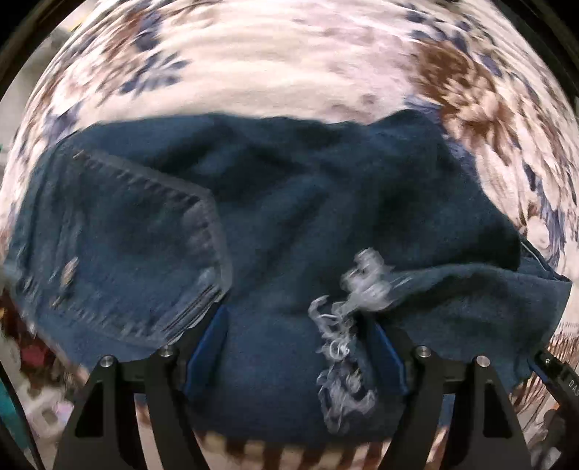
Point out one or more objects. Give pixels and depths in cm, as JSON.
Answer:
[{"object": "frayed white tear", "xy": [345, 326], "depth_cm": 10.0}, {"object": "floral blanket", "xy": [291, 70], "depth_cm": 11.8}, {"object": "back pocket", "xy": [125, 235], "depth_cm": 10.0}]

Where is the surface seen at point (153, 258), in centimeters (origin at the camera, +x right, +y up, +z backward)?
(-7.1, -1.1, -10.2)

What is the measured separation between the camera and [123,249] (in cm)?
10.0

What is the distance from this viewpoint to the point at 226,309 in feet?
0.328

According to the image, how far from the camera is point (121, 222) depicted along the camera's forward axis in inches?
3.94

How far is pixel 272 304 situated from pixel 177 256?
0.175 ft

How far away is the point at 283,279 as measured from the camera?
0.103 meters

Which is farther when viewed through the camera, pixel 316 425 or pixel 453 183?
pixel 453 183

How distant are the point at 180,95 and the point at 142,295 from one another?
0.128 m

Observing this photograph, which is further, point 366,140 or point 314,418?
point 366,140

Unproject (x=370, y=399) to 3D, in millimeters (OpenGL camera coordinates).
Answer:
(39, -79, -83)

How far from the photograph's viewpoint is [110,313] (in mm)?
90

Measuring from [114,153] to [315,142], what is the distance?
121mm

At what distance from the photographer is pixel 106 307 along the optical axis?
0.296 feet

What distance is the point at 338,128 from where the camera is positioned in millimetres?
115

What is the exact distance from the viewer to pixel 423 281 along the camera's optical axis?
0.305 ft

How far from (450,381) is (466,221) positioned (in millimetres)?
87
